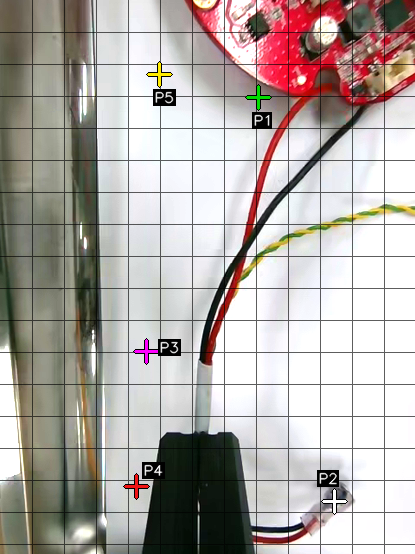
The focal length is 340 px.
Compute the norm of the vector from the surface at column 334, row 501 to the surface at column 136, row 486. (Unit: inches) 3.3 inches
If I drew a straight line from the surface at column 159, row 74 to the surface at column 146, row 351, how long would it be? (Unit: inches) 3.7 inches
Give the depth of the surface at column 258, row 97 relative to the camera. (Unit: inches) 4.0 inches
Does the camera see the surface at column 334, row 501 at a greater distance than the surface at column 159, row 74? Yes
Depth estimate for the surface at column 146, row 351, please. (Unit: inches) 5.1 inches
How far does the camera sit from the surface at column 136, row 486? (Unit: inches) 5.9 inches
